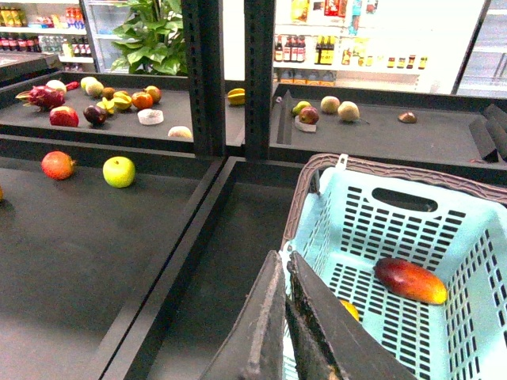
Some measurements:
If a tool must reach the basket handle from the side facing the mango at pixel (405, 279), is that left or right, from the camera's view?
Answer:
right
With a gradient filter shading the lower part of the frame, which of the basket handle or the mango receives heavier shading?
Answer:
the mango
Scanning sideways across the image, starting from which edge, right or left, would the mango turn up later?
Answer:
left
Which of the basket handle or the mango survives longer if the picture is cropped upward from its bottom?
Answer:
the basket handle
